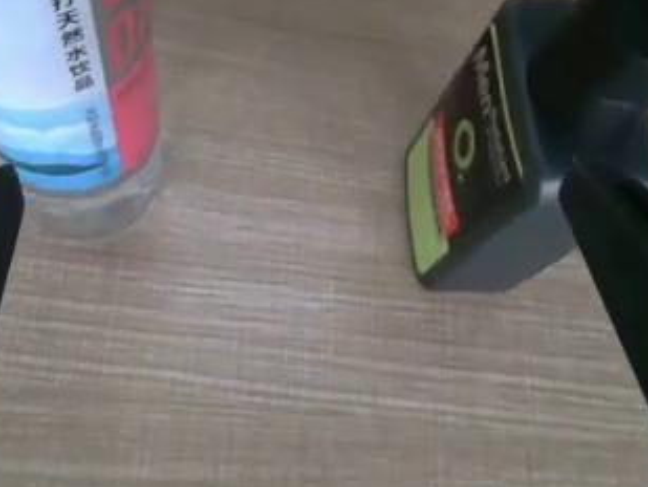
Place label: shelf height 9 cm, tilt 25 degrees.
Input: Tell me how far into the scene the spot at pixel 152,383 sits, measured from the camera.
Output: approx. 9.2 inches
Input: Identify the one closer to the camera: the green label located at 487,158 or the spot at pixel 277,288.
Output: the green label located at 487,158
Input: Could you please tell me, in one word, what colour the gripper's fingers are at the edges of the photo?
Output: Black
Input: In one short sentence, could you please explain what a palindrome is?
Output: A palindrome is a word or phrase that reads the same forwards and backwards.
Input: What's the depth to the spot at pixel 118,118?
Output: approx. 7.0 inches
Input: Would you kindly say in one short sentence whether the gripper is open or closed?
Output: The gripper is open.
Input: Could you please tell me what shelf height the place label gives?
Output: 9 cm
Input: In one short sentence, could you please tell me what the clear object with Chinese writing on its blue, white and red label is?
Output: It is a plastic drink bottle.
